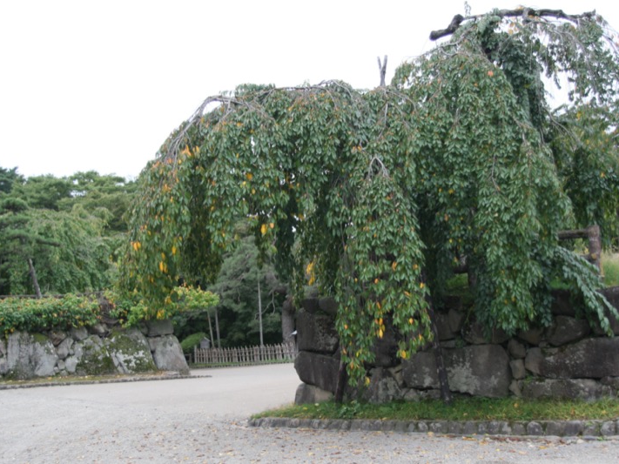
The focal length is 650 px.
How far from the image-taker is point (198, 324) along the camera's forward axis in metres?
31.1

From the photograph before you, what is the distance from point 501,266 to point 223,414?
5.71 m

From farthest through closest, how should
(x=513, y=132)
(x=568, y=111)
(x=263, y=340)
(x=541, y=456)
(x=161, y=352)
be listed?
(x=263, y=340), (x=161, y=352), (x=568, y=111), (x=513, y=132), (x=541, y=456)

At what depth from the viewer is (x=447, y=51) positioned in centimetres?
821

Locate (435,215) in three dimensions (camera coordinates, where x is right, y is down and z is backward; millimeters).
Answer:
(1476, -193, -7546)

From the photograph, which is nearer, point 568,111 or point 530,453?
point 530,453

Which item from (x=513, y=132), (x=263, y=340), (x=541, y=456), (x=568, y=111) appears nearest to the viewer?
(x=541, y=456)

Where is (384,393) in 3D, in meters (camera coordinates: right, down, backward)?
(1.04, 2.25, -8.96)

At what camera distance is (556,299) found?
7.83 meters

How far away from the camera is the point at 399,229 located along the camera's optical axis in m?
6.73

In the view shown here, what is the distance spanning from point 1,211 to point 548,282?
20.0 meters

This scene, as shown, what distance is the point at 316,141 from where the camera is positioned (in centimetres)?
743

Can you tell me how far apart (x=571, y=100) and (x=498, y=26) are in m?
1.41

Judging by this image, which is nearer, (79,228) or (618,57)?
(618,57)

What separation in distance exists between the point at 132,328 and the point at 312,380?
12.3 metres

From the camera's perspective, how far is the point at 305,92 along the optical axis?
8.14 metres

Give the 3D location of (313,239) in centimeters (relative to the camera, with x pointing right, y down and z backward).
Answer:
(6, 10, -858)

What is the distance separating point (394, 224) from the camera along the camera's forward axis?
6.73m

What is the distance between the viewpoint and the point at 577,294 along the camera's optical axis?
7553 millimetres

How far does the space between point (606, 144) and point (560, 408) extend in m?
3.37

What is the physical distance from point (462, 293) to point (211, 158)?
3.79 metres

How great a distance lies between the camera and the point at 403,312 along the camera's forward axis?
6.55 metres

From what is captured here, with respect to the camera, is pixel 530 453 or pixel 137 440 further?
pixel 137 440
